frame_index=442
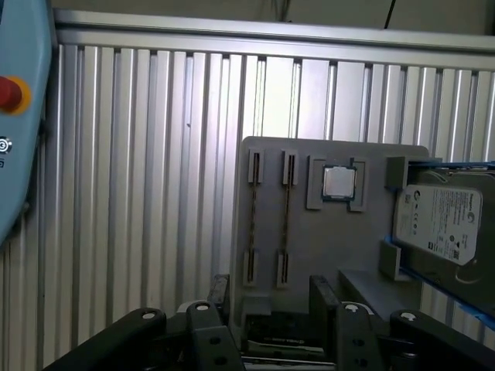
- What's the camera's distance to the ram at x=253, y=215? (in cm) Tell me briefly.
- 33.4 centimetres from the camera.
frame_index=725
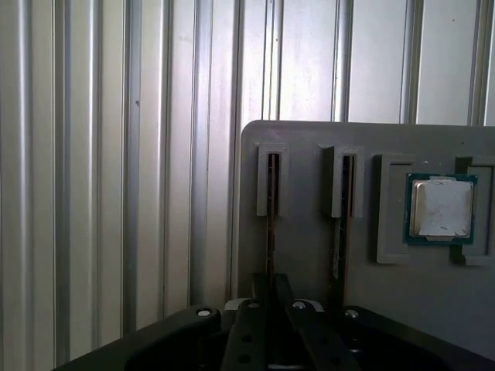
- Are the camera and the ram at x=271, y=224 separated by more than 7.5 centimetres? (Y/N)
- Y
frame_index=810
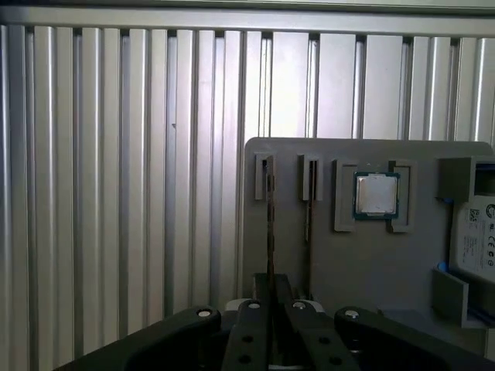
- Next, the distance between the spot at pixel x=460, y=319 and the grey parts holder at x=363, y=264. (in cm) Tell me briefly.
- Somewhere around 7.5 centimetres.
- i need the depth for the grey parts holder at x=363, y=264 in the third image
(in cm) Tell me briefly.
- Approximately 25.4 centimetres.
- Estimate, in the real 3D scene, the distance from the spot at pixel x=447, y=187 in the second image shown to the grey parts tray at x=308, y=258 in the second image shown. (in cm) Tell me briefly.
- roughly 8.0 centimetres
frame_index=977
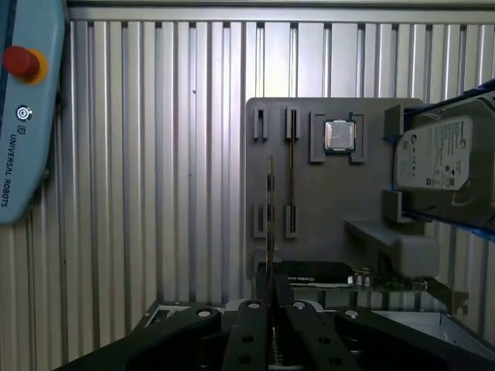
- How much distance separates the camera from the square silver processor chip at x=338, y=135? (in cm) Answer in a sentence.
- I'd say 34.0 centimetres.
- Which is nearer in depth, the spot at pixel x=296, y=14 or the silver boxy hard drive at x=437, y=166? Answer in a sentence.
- The closer one is the silver boxy hard drive at x=437, y=166.
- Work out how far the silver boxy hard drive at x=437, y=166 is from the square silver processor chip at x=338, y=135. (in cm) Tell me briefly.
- Just about 10.4 centimetres.
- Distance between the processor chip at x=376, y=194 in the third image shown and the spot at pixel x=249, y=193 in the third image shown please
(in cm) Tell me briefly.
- About 10.1 centimetres apart.
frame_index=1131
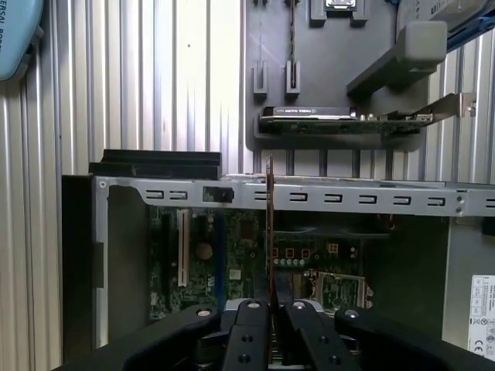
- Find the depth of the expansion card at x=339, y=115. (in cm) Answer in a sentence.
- The expansion card at x=339, y=115 sits about 28.1 centimetres away.
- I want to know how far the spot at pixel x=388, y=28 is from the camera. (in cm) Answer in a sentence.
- The spot at pixel x=388, y=28 sits about 34.4 centimetres away.
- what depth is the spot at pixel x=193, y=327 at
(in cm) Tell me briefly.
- Roughly 9.9 centimetres from the viewpoint.
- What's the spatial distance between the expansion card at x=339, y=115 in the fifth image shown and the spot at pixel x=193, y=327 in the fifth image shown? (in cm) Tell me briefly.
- Best guess: 23.7 centimetres.
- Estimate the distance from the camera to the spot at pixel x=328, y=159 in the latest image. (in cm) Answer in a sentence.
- I'd say 36.3 centimetres.
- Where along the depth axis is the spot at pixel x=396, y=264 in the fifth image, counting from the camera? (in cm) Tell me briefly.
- Roughly 28.5 centimetres from the viewpoint.
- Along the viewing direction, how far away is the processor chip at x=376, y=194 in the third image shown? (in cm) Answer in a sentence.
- I'd say 23.9 centimetres.
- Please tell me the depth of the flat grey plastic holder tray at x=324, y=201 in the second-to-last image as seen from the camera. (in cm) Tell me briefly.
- Approximately 35.6 centimetres.
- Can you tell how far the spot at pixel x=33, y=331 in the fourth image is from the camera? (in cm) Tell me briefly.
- 37.2 centimetres from the camera.
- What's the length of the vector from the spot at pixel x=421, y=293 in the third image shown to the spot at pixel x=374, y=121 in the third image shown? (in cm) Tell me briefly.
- Approximately 15.0 centimetres.
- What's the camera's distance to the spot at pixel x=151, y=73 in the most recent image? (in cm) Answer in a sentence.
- That's 35.4 centimetres.
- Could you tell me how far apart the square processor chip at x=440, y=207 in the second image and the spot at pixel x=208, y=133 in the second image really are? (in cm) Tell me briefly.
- Estimated: 12.9 centimetres.
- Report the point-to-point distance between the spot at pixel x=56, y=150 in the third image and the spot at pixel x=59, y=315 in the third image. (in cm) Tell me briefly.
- Best guess: 14.3 centimetres.
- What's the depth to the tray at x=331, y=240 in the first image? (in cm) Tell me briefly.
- 33.8 centimetres, roughly.
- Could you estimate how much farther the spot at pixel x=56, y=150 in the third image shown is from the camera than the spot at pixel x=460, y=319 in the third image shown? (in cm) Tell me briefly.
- About 3.5 centimetres.
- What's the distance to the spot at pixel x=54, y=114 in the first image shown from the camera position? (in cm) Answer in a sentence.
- I'd estimate 33.5 centimetres.
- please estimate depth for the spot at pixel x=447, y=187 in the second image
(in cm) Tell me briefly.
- Around 15.4 centimetres.
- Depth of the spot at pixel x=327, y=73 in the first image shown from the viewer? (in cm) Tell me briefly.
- Depth: 33.4 centimetres.
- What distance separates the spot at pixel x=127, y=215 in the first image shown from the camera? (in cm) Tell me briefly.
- About 34.2 centimetres from the camera.
